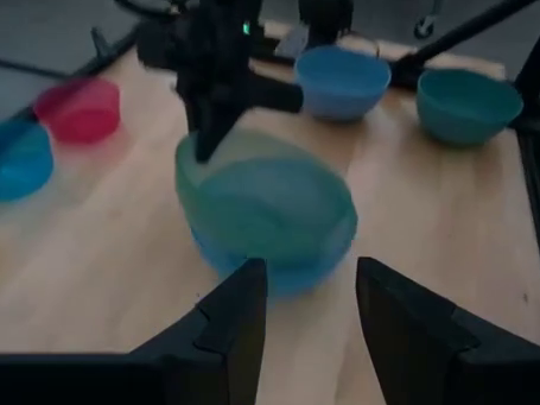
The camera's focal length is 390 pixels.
- Tell me the distance from the viewpoint to the spot at pixel (97, 190).
(A) 23.4 cm
(B) 108.0 cm
(C) 50.2 cm
- C
- Estimate the real-world distance between the spot at pixel (179, 240) and the spot at pixel (97, 190).
(A) 7.2 cm
(B) 14.2 cm
- B
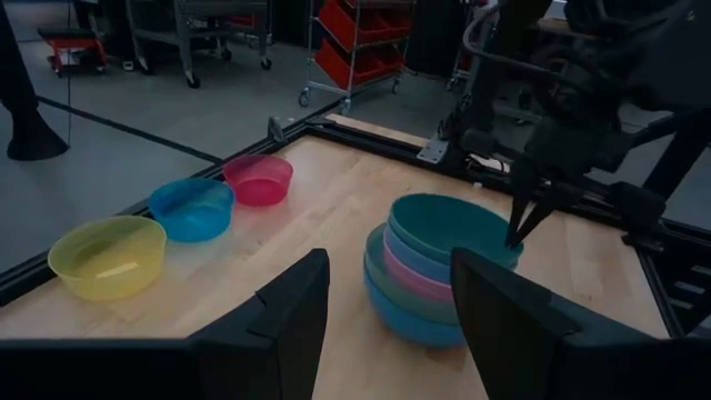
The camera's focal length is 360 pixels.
- Tell me the distance from the viewpoint to the spot at pixel (629, 198).
(A) 31.9 cm
(B) 61.4 cm
(C) 16.6 cm
- A
- Estimate the real-world distance between the spot at pixel (616, 317) and the spot at pixel (60, 82).
(A) 4000.3 cm
(B) 1861.3 cm
(C) 402.9 cm
(D) 866.0 cm
- C
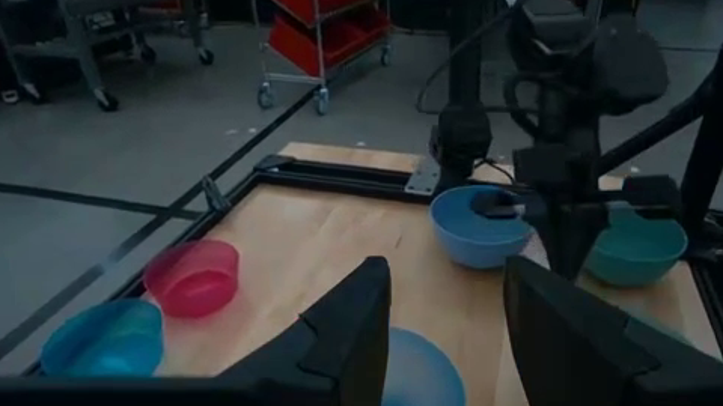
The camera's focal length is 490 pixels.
- Tell me the distance from the viewpoint to the spot at pixel (6, 86).
(A) 366.3 cm
(B) 731.9 cm
(C) 183.3 cm
- A
- Estimate the real-world distance between the spot at pixel (68, 21) and the spot at pixel (23, 2).
(A) 45.5 cm
(B) 67.2 cm
- A
